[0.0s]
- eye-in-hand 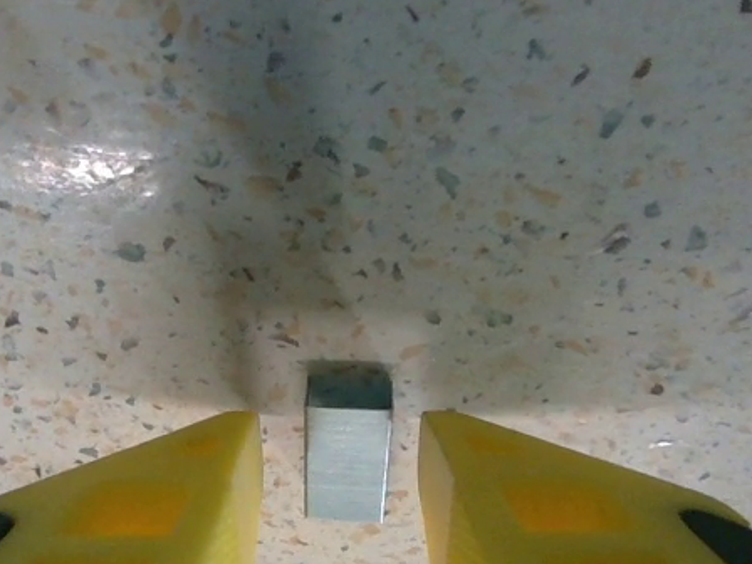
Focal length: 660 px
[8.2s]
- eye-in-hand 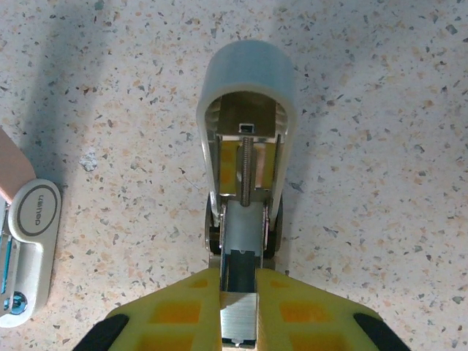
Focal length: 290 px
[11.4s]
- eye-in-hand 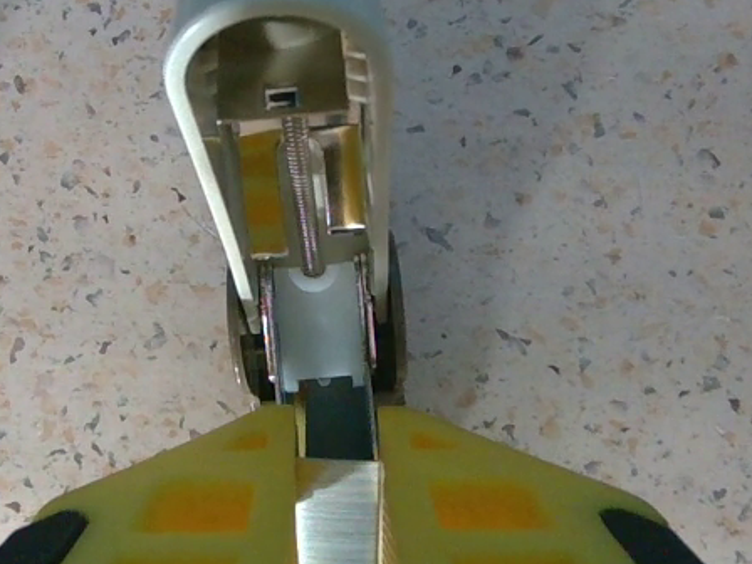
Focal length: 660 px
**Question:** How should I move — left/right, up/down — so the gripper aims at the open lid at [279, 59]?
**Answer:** Left: 0.01 m / up: 0.05 m

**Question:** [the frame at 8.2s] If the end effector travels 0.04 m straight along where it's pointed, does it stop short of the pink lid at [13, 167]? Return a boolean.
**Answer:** False

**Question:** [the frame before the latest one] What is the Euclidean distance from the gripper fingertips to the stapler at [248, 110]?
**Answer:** 0.06 m

